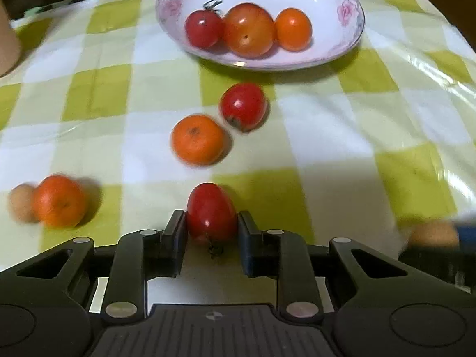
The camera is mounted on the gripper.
If the brown fruit at x=21, y=202 were picked up and set down at the large orange-red tomato at x=249, y=30, it would have traveled across the image to the right.
The move from the large orange-red tomato at x=249, y=30 to the orange fruit at x=293, y=29 in camera left/right, up/down and forward/back is 0.035 metres right, 0.005 metres up and 0.006 metres forward.
In this shot, the vertical image direction of the orange fruit at x=293, y=29 with respect to the mandarin is up.
In this picture, the mandarin is positioned, with respect to the orange fruit at x=293, y=29, to the left.
The position of the brown fruit at x=21, y=202, relative to the small red tomato at x=203, y=29 in the camera's left/right, up/down and forward/back directions, is 0.112 metres left, 0.124 metres down and 0.057 metres back.
